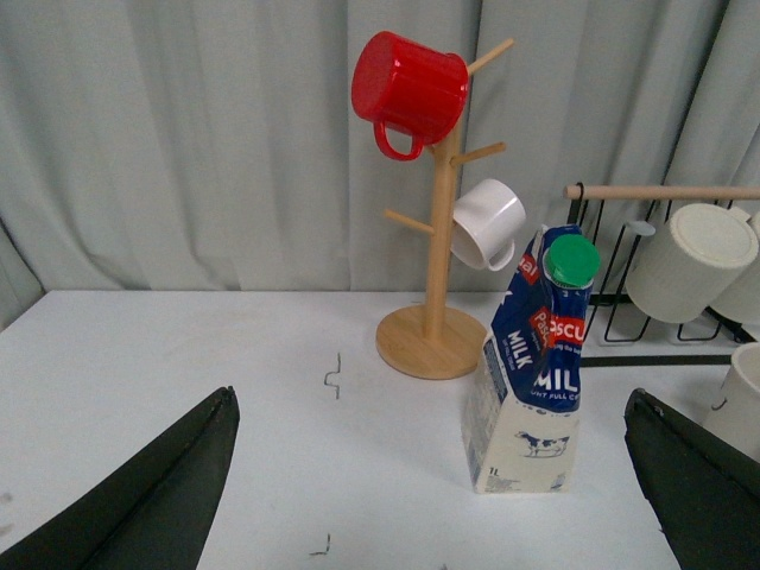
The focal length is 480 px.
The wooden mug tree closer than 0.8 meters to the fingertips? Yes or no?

yes

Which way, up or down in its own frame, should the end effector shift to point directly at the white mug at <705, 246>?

down

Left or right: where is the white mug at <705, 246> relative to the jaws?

right

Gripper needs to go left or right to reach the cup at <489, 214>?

right

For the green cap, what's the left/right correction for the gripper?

0.100 meters to the right

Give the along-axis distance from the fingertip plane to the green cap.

0.163 meters

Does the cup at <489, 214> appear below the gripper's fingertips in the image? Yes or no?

no

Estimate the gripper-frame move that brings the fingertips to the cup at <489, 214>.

0.096 meters to the right, 0.091 meters down, 0.348 meters forward

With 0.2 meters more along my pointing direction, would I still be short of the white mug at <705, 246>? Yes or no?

yes

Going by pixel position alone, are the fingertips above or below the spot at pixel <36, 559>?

above

